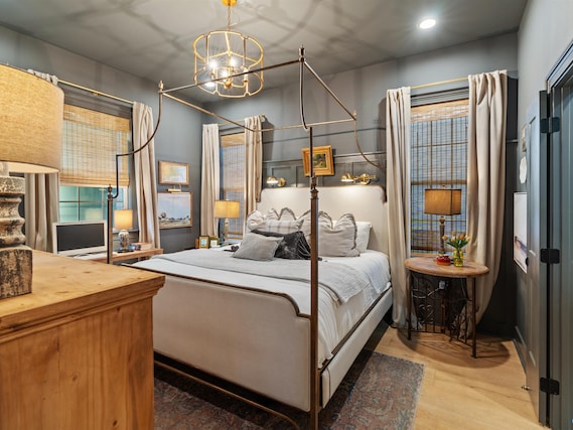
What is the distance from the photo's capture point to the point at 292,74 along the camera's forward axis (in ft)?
13.3

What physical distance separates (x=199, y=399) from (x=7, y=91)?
2.14m

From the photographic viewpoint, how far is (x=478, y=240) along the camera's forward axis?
120 inches

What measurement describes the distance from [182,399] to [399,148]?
313 centimetres

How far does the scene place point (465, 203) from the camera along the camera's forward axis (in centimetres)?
326

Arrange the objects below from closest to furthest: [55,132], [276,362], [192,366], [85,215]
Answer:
[55,132], [276,362], [192,366], [85,215]

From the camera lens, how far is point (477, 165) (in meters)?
3.08

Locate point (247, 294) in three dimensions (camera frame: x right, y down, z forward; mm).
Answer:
(-238, 485, 1853)

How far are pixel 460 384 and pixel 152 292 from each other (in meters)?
2.46

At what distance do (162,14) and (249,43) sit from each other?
903mm

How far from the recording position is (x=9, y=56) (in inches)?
119

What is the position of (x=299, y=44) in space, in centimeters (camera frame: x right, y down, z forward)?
(15, -186, 332)

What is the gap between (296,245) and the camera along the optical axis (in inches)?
121

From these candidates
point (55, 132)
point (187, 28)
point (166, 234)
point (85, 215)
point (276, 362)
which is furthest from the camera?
point (166, 234)

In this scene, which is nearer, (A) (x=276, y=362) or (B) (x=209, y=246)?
(A) (x=276, y=362)

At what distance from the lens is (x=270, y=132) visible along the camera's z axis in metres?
4.49

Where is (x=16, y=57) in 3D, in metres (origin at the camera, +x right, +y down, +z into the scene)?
(-2.69, -1.57, 3.07)

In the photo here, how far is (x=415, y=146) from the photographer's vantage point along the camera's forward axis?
350 centimetres

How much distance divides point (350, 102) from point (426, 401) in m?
3.28

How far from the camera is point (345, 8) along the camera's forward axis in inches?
105

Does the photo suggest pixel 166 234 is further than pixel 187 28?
Yes

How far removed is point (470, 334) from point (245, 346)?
2508 millimetres

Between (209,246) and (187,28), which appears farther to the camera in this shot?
(209,246)
